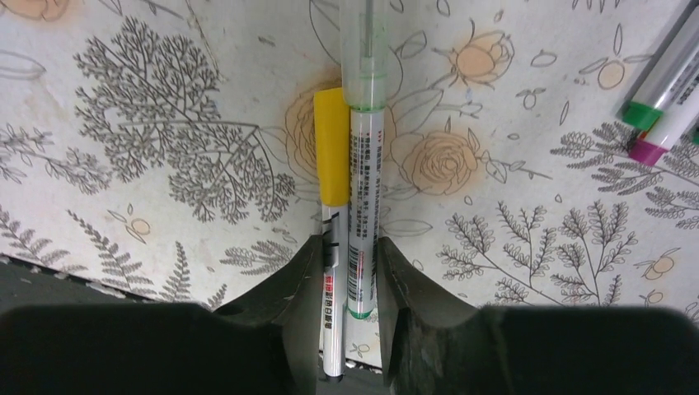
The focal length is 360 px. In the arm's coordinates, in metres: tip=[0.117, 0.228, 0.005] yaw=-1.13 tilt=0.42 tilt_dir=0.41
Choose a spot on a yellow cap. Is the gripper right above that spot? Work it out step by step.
Yellow cap: pixel (330, 110)
Spot straight below the gripper: (351, 245)
Offset right in the picture ≈ -0.006 m
Offset up in the picture ≈ 0.057 m
Picture right, in the arm's axes = (cos(yaw), sin(yaw)) = (cos(-1.13), sin(-1.13)) = (0.427, -0.904)
Picture up, in the arm's axes = (-sin(yaw), cos(yaw)) = (0.904, 0.427)
Move = offset right × picture right + offset up × picture up = -0.006 × (0.427, -0.904) + 0.057 × (0.904, 0.427) = (0.049, 0.030) m
Target = tip + move = (0.117, 0.228) + (0.049, 0.030) = (0.166, 0.258) m
Length of the move = √(0.049² + 0.030²) = 0.057 m
Lined up (within 0.02 m)? 0.057 ≥ 0.02, so no
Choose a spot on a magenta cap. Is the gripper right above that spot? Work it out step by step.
Magenta cap: pixel (646, 152)
Spot straight below the gripper: (351, 245)
Offset right in the picture ≈ 0.107 m
Offset up in the picture ≈ 0.041 m
Picture right, in the arm's axes = (cos(yaw), sin(yaw)) = (cos(-1.13), sin(-1.13)) = (0.427, -0.904)
Picture up, in the arm's axes = (-sin(yaw), cos(yaw)) = (0.904, 0.427)
Move = offset right × picture right + offset up × picture up = 0.107 × (0.427, -0.904) + 0.041 × (0.904, 0.427) = (0.083, -0.079) m
Target = tip + move = (0.117, 0.228) + (0.083, -0.079) = (0.200, 0.149) m
Length of the move = √(0.083² + (-0.079)²) = 0.115 m
Lined up (within 0.02 m)? 0.115 ≥ 0.02, so no
